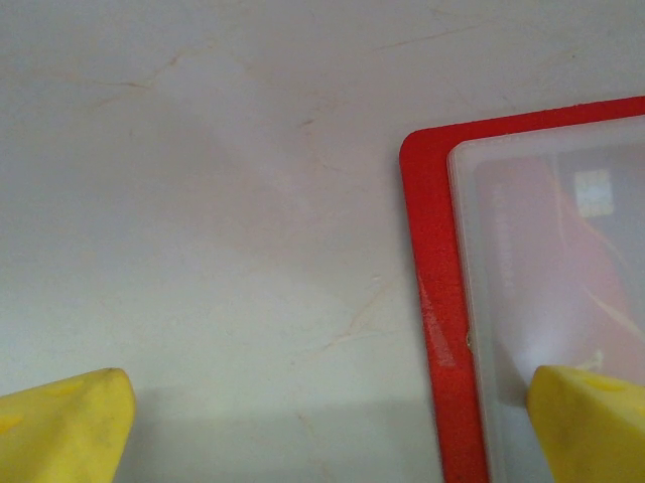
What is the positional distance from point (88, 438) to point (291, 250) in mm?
60

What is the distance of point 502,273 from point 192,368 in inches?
3.37

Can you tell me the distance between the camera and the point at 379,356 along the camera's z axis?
103 mm

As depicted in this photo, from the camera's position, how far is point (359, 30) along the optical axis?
10.7 cm

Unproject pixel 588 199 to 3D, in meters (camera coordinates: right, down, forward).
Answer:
(0.068, -0.011, 0.101)

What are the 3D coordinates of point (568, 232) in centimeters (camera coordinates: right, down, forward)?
(6.3, -0.2, 10.1)

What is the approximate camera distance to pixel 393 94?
0.105 metres

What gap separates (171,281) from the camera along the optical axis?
0.353 ft

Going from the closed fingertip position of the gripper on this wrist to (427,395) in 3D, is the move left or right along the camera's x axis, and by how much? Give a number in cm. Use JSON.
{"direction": "right", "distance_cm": 2.5}

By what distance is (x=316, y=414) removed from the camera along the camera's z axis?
104 millimetres

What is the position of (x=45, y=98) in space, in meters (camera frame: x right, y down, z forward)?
(-0.079, -0.041, 0.112)

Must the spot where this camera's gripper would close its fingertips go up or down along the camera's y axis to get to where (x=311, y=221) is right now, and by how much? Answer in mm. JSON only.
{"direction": "up", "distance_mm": 40}

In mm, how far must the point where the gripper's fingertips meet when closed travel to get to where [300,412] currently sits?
16

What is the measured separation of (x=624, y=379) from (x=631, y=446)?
0.044 m

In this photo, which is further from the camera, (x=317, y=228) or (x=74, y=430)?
(x=317, y=228)

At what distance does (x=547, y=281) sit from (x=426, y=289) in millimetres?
31

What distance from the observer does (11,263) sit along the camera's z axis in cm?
11.1

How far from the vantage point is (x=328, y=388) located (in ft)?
0.340

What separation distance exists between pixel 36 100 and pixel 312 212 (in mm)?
86

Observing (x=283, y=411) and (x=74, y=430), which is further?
(x=283, y=411)

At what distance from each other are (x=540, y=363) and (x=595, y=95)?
2.79 inches

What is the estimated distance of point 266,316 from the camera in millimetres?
105

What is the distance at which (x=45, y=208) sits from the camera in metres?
0.111

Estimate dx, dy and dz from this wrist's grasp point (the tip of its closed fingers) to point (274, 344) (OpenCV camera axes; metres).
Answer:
(-0.014, -0.007, 0.012)
